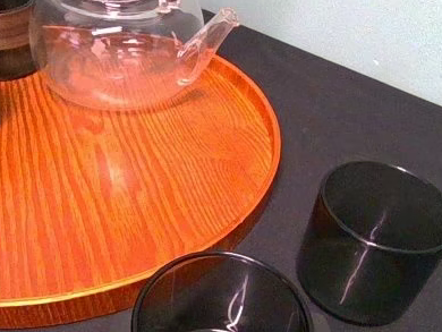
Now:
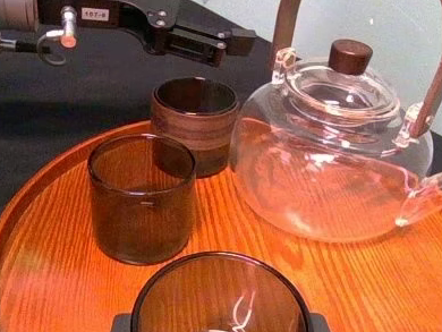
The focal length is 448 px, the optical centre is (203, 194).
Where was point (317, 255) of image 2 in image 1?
[117, 121]
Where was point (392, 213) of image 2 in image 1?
[174, 75]
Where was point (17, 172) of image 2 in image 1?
out of view
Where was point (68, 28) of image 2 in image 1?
out of view
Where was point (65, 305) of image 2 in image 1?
out of view
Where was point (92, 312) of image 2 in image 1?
out of view
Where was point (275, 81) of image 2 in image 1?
out of view
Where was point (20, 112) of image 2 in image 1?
out of view
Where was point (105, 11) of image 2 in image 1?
out of view
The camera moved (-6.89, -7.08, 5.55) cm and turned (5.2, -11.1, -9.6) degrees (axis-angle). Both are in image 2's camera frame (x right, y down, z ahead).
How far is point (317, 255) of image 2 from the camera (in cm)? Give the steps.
Match in image 1: (117, 121)
Lens distortion: small
With the camera's turn undone = (117, 121) rotated by (-5.2, 11.1, 9.6) degrees = (215, 157)
Parallax in x = 215 - 317 = -102 px
Pixels from centre = 215 - 203 = 12 px
Depth = (focal length * move right - pixels from centre * move ahead) / parallax = (448 * (-6.89) - 12 * 5.55) / (-102) = (-3086.72 - 66.6) / (-102) = -3153.32 / (-102) = 30.9 cm
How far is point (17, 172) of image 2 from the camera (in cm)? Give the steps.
Match in image 1: out of view, so can't triangulate
Estimated depth ≈ 35.8 cm
